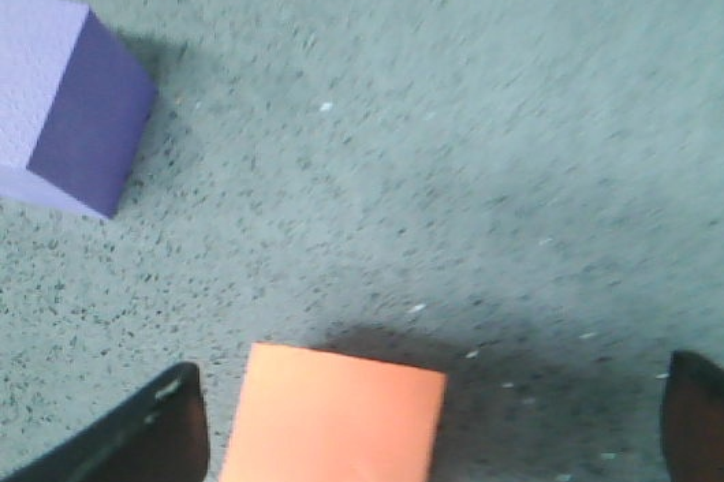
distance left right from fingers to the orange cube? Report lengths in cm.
left by 3
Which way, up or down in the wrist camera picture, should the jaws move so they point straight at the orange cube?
down
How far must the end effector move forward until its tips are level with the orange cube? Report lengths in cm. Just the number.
5
